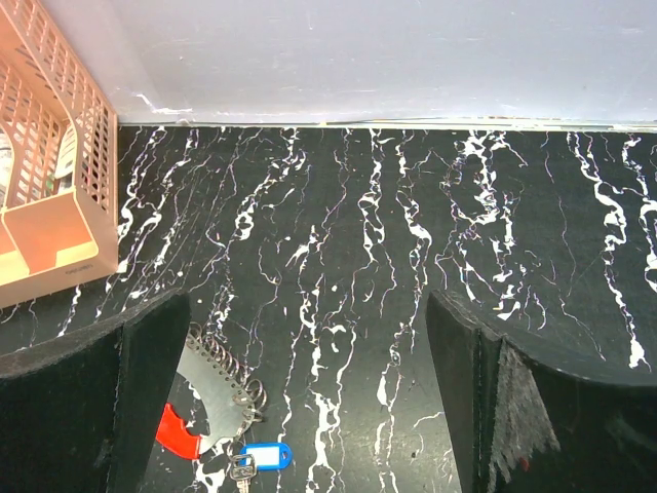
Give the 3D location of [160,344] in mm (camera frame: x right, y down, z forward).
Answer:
(-54, 30, 129)

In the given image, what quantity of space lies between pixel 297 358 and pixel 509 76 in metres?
0.443

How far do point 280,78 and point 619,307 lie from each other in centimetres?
49.9

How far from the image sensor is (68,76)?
0.530m

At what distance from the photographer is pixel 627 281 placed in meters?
0.413

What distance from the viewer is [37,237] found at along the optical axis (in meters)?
0.483

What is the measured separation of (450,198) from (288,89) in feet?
0.922

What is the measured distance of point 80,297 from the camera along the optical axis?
0.483 meters

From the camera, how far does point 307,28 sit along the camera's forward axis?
1.665 ft

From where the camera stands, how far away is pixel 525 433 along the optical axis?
81 mm

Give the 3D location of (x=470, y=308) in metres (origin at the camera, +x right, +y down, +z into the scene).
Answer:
(0.043, 0.018, 0.122)

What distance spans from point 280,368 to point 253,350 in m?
0.036

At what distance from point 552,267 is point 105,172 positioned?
577mm

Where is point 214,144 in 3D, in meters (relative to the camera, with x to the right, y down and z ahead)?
(-0.171, -0.158, 0.599)

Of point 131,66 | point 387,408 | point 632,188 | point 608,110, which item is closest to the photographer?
point 387,408

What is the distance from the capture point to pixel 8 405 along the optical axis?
0.069m

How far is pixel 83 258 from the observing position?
0.462m

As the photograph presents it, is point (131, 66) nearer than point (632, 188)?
No

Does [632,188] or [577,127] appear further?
[577,127]

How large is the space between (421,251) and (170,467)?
0.335 meters

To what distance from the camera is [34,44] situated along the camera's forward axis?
1.555 ft

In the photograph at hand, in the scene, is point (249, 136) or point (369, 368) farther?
point (249, 136)

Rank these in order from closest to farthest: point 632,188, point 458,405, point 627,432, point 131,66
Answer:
point 627,432, point 458,405, point 632,188, point 131,66
